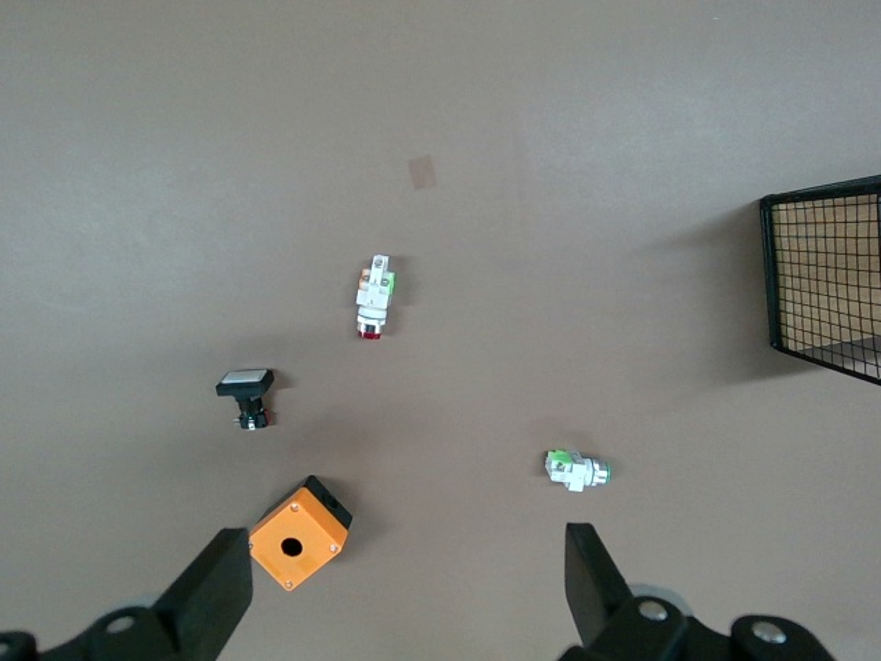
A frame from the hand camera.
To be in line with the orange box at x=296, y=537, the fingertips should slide 138 mm left.
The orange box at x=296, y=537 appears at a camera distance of 528 mm.
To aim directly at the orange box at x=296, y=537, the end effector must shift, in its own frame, down.
